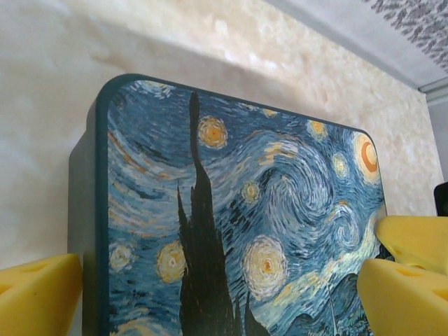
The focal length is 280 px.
finger-to-tin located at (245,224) gap ... 1.9 cm
